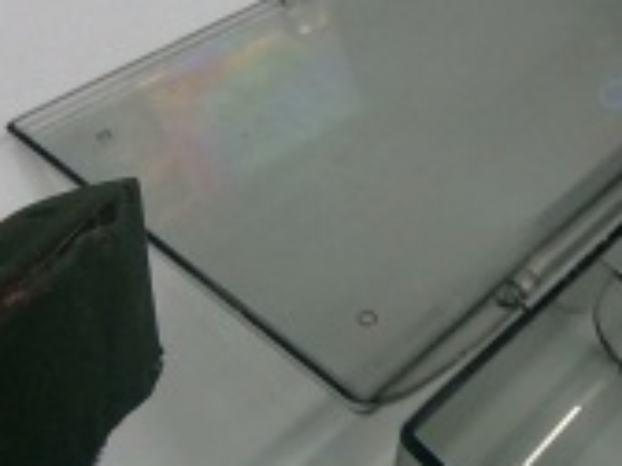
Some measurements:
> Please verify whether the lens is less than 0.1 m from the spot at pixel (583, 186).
No.
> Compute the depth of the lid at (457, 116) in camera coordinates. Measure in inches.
Around 8.5 in.
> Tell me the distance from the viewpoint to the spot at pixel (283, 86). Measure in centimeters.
Approximately 22.1 cm.
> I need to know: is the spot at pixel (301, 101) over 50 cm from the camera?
No.
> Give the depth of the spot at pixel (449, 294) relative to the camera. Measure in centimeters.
Close to 18.3 cm.
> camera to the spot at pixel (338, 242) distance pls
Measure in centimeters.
Somewhere near 19.2 cm.
